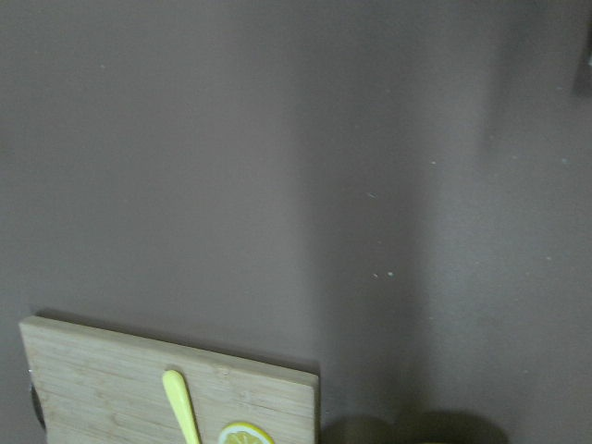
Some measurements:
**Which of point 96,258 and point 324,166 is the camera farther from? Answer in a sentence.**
Comparing point 96,258 with point 324,166, the object at greater depth is point 96,258.

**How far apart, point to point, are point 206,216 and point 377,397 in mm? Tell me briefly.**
The distance from point 206,216 to point 377,397 is 206 millimetres.

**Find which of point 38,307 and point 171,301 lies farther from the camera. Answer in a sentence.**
Of point 38,307 and point 171,301, the camera is farther from point 38,307.

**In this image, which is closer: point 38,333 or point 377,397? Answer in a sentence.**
When point 38,333 and point 377,397 are compared by distance to the camera, the closer is point 377,397.

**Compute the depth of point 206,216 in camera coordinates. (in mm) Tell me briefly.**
The distance from the camera to point 206,216 is 358 millimetres.

